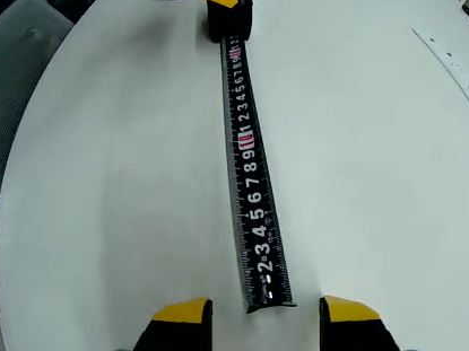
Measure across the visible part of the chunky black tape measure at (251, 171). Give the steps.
Real size ~ 2.4 cm
Opposite edges: (229, 176), (267, 169)
Size in pixels = sqrt((267 - 229)**2 + (176 - 169)**2) = 39 px
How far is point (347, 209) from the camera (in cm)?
15.0
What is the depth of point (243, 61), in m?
0.184
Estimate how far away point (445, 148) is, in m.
0.173
